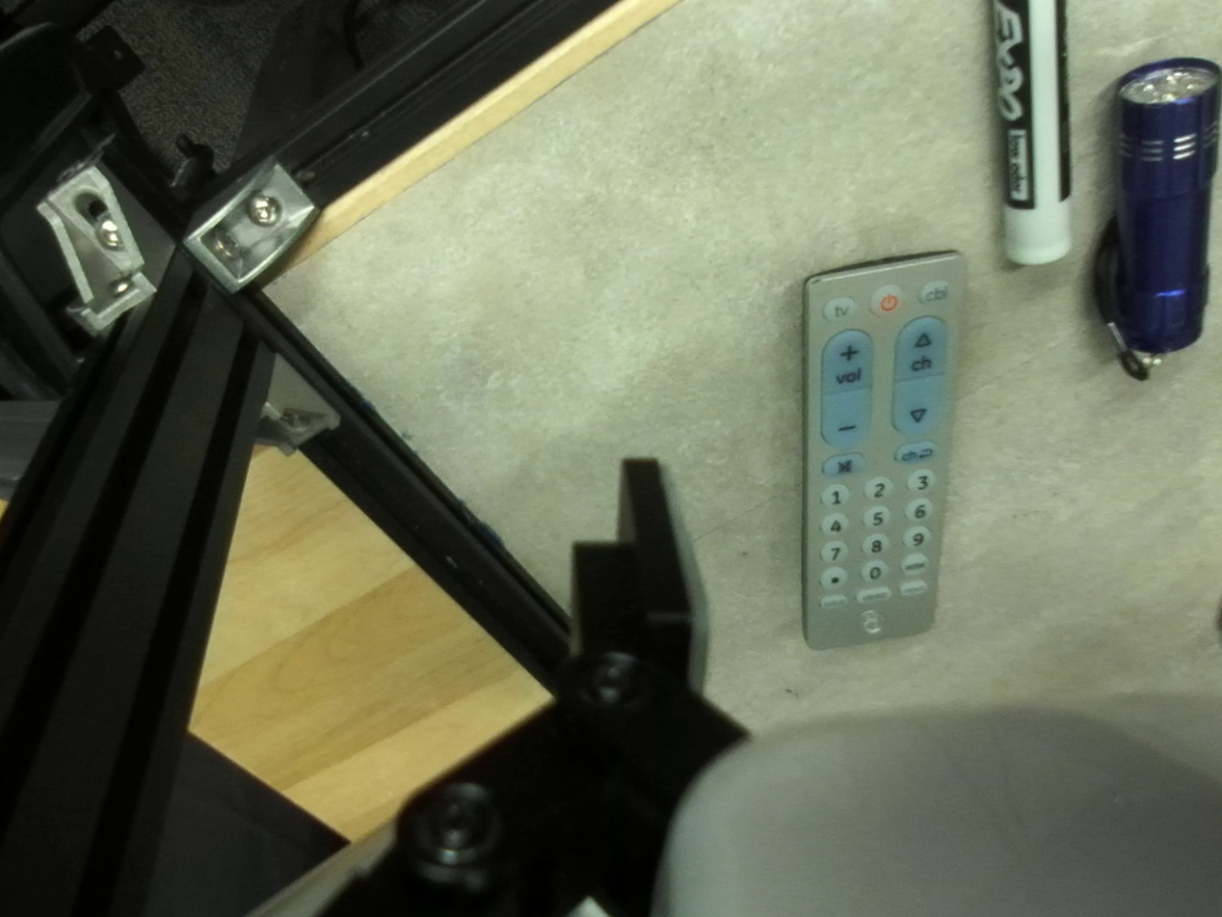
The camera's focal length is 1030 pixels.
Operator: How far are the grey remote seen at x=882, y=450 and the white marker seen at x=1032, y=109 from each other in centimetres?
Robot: 11.0
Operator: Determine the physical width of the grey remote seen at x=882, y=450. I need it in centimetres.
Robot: 4.8
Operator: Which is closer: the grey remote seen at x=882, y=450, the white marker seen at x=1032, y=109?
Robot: white marker
